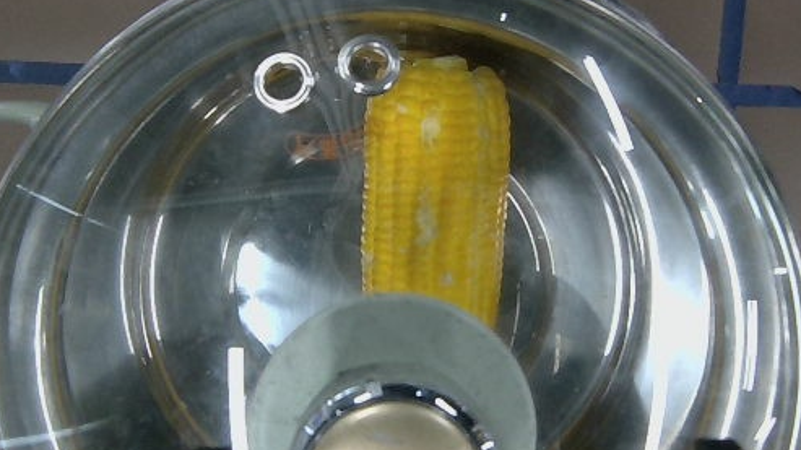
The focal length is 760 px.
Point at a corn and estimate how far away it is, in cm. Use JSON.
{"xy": [437, 137], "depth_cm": 24.6}
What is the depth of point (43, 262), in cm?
22.0
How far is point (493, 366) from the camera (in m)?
0.182
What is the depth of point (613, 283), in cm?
29.4
